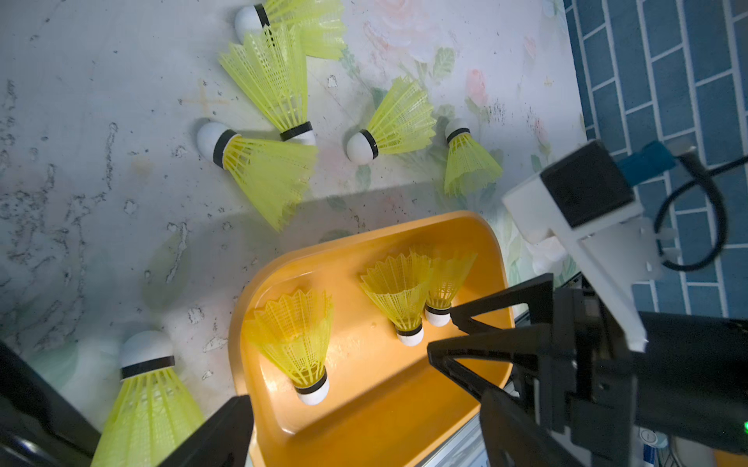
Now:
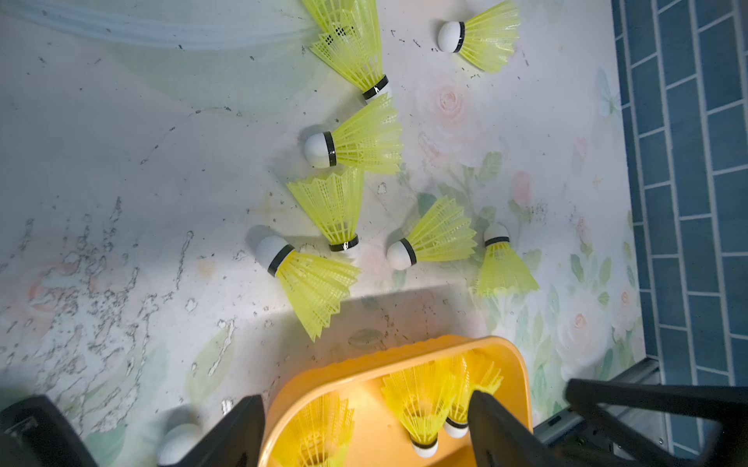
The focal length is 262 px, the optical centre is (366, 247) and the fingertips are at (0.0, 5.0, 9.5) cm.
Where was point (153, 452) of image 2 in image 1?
[115, 365]
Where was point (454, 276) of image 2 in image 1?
[420, 176]
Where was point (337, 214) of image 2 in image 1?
[281, 87]
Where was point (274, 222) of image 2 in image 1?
[213, 114]
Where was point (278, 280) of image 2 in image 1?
[229, 174]
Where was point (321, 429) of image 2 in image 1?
[304, 329]
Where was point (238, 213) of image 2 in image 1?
[168, 103]
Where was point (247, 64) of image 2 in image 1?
out of view
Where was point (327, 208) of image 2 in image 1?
[268, 78]
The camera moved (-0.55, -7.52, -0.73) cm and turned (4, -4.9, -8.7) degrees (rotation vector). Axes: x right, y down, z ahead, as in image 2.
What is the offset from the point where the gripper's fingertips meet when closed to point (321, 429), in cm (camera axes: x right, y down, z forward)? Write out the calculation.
In image 1: (304, 329)
Lens distortion: small
Corrected for the turn = (304, 329) rotated by (-4, 4.9, 8.7) degrees = (313, 339)
Shift in y = 339 − 429 = -90 px
Pixels from centre = 339 − 247 = 92 px
Depth = (focal length × move down − pixels from centre × move ahead) / shift = (262 × (-7.52) − 92 × (-0.73)) / (-90) = (-1970.24 − (-67.16)) / (-90) = -1903.08 / (-90) = 21.1 cm
Right of the camera ≈ -3.6 cm
Down from the camera ≈ 13.7 cm
Offset = (right, down, depth) − fingertips = (-3.6, 13.7, 21.1) − (0.0, 5.0, 9.5) = (-3.6, 8.7, 11.6) cm
Between the fingers? no
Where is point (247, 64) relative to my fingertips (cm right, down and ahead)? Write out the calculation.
In image 1: out of view, so can't triangulate
Depth by eye ≈ 21.7 cm
Right of the camera ≈ -9.8 cm
Down from the camera ≈ -14.2 cm
Offset = (right, down, depth) − fingertips = (-9.8, -14.2, 21.7) − (0.0, 5.0, 9.5) = (-9.8, -19.2, 12.2) cm
Between the fingers? no
